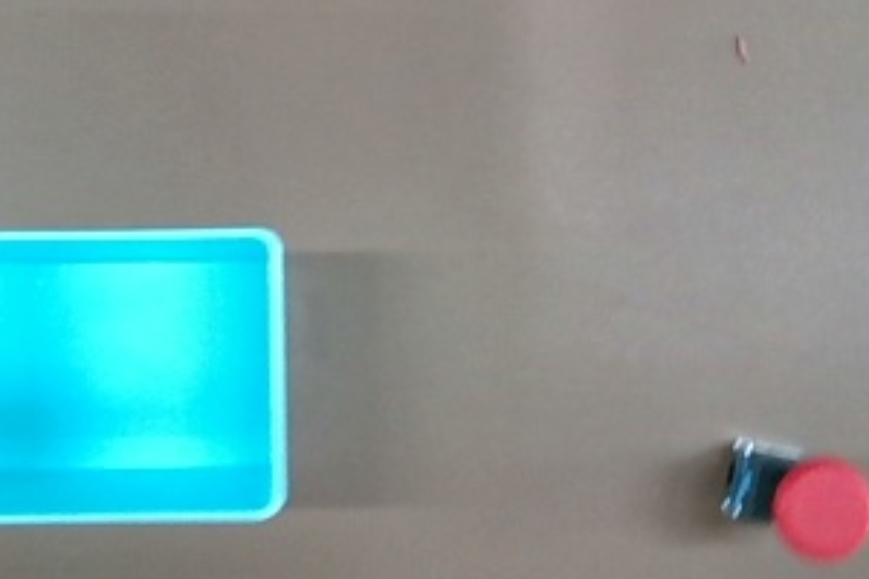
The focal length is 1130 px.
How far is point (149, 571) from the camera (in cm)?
48.6
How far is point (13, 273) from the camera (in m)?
0.483
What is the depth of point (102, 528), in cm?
48.5
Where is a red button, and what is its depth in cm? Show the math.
Position in the image: (824, 505)
Edge pixels: (825, 458), (825, 560)
Size in pixels = 560 - 458 = 102 px
Actual size ≈ 3.8 cm
Depth = focal length · actual size / size in pixels = 1130 · 3.8 / 102 = 42.1 cm
